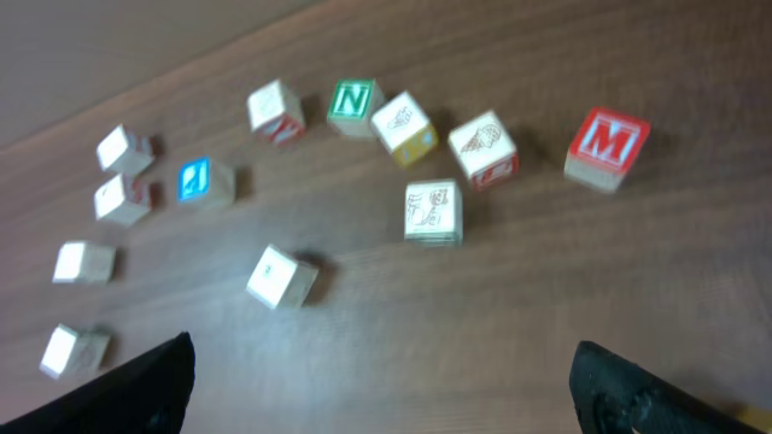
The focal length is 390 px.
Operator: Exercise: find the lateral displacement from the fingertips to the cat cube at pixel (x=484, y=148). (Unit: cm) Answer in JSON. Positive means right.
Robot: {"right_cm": 5.9}
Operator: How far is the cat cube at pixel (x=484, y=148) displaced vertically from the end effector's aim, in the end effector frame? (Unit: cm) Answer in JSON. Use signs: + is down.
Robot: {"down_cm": -1.2}
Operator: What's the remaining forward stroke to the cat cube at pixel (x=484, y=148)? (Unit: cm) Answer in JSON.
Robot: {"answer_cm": 15.3}
